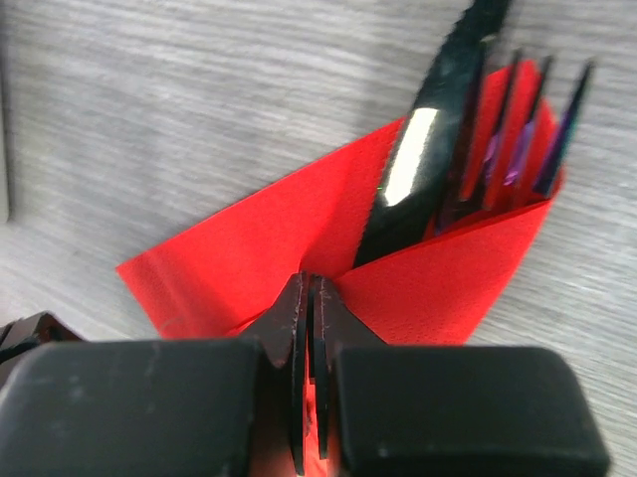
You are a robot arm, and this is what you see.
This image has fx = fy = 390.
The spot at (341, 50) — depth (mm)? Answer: 113 mm, roughly.
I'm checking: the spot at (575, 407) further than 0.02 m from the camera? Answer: yes
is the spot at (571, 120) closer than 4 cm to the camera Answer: no
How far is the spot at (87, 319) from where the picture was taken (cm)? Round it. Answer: It's roughly 25 cm from the lens.
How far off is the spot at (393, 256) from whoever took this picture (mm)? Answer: The camera is 128 mm from the spot at (393, 256).
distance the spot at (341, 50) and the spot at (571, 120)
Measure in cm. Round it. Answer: Straight line: 6 cm.
